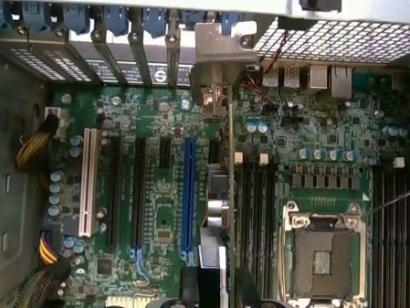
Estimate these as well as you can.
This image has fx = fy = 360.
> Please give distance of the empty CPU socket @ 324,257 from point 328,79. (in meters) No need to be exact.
about 0.15 meters
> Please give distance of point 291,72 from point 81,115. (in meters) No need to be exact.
about 0.18 meters
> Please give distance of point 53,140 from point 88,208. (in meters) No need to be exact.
about 0.06 meters
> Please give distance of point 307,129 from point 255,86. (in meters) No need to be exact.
about 0.06 meters
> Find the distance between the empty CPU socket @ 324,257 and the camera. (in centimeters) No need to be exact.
about 31 centimeters
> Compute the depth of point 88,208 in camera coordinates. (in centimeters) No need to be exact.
about 28 centimeters
